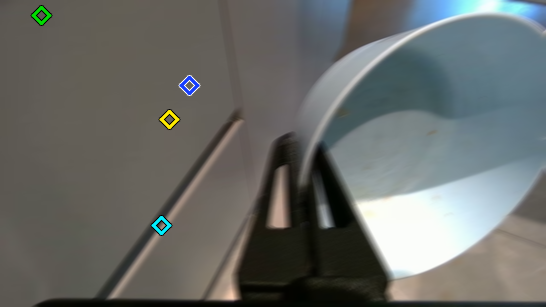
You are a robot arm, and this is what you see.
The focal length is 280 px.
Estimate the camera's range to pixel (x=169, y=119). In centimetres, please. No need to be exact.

31 cm.

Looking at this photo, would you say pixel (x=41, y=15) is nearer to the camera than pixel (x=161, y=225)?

Yes.

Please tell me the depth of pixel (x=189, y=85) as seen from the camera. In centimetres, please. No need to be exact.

32 cm.

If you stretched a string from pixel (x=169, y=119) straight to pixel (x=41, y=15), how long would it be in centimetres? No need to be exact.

15 cm.

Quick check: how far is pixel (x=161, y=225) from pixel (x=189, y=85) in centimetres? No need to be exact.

18 cm.

